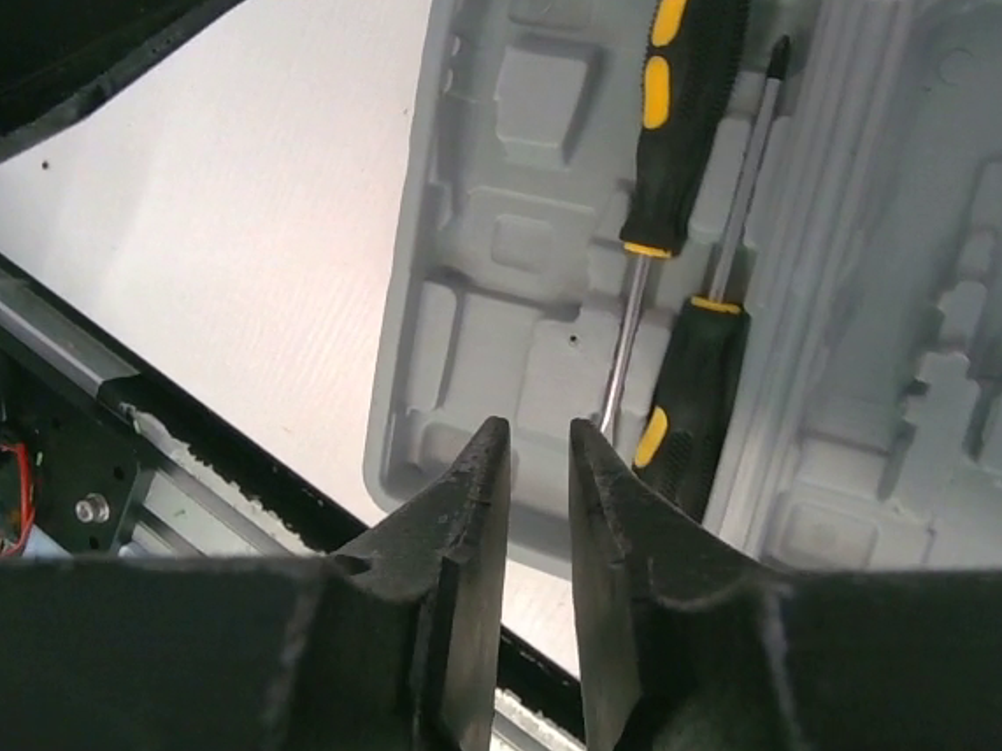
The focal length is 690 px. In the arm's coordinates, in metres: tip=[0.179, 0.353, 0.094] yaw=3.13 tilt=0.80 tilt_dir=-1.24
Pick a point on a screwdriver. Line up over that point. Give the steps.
Screwdriver: at (694, 50)
Where the gripper would land: (608, 376)
Gap right in the picture ≈ 0.024 m
Gap up in the picture ≈ 0.092 m
Picture right, in the arm's axes = (cos(yaw), sin(yaw)) = (cos(3.13), sin(3.13)) = (-1.000, 0.012)
Picture up, in the arm's axes = (-sin(yaw), cos(yaw)) = (-0.012, -1.000)
Move = gap right · picture right + gap up · picture up = 0.024 · (-1.000, 0.012) + 0.092 · (-0.012, -1.000) = (-0.025, -0.092) m
Goal = tip + move = (0.179, 0.353) + (-0.025, -0.092) = (0.154, 0.261) m
Distance to move = √((-0.025)² + (-0.092)²) = 0.095 m
Already lined up (within 0.02 m)? 0.095 ≥ 0.02, so no
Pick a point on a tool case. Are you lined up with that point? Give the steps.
Tool case: at (916, 423)
Where the gripper would land: (608, 376)
Gap right in the picture ≈ 0.088 m
Gap up in the picture ≈ -0.009 m
Picture right, in the arm's axes = (cos(yaw), sin(yaw)) = (cos(3.13), sin(3.13)) = (-1.000, 0.012)
Picture up, in the arm's axes = (-sin(yaw), cos(yaw)) = (-0.012, -1.000)
Move = gap right · picture right + gap up · picture up = 0.088 · (-1.000, 0.012) + (-0.009) · (-0.012, -1.000) = (-0.088, 0.010) m
Goal = tip + move = (0.179, 0.353) + (-0.088, 0.010) = (0.091, 0.363) m
Distance to move = √((-0.088)² + 0.010²) = 0.089 m
Lined up (within 0.02 m)? 0.089 ≥ 0.02, so no
